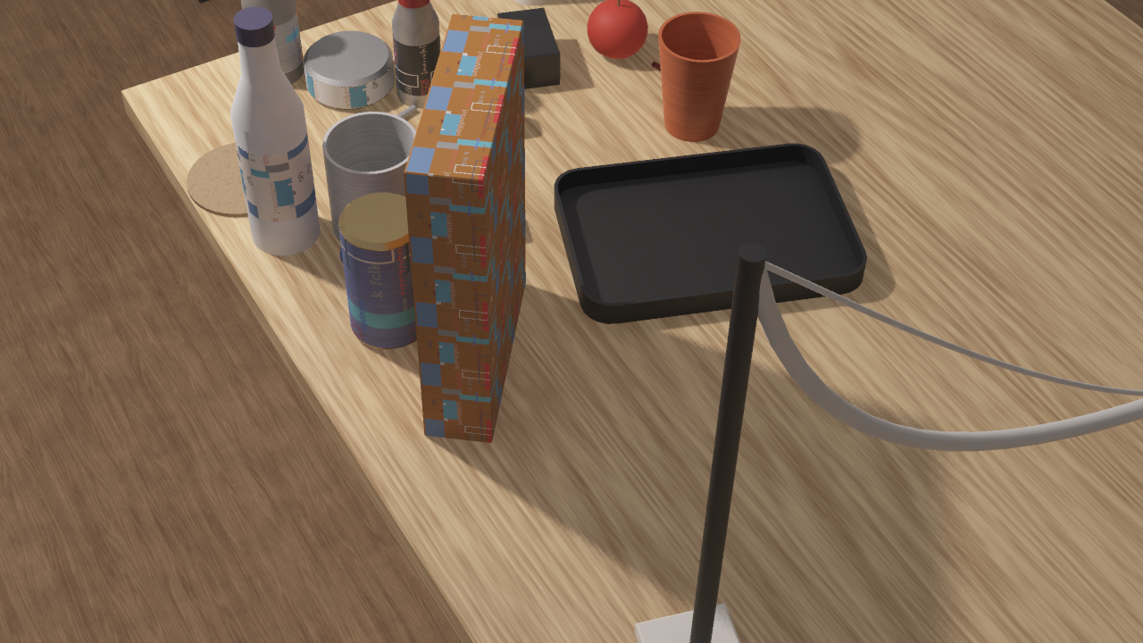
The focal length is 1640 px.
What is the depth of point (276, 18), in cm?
153.3
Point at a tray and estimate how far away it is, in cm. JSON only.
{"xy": [697, 229], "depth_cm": 145.8}
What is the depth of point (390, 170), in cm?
137.0
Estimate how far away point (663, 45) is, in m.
1.476
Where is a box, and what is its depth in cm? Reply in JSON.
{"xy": [469, 225], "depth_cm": 112.2}
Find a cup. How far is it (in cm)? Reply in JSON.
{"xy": [696, 79], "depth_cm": 147.9}
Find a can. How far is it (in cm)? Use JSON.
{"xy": [349, 70], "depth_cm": 155.4}
